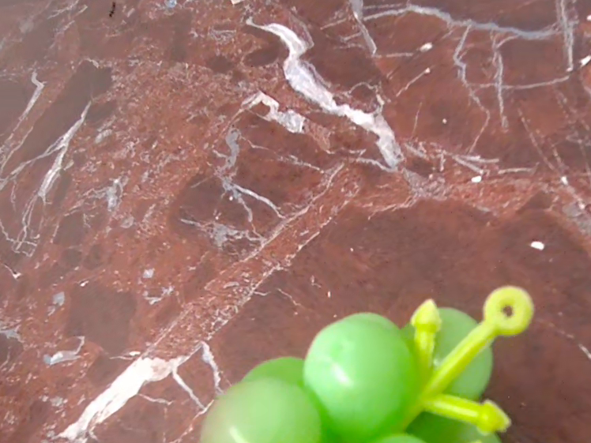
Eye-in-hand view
How far is the surface at (503,28) from where the picture was taken?
[a] 15 inches
[b] 8 inches

b

Quick one: depth of the surface at (449,42)?
[a] 13 inches
[b] 8 inches

b

Camera distance of the surface at (87,251)?
[a] 13 inches
[b] 20 inches
[c] 9 inches
[d] 29 inches

c

what is distance of the surface at (251,191) to the camera
[a] 25 inches
[b] 8 inches
[c] 14 inches
[d] 44 inches

b

Depth estimate for the surface at (548,126), please.
[a] 13 inches
[b] 7 inches

b

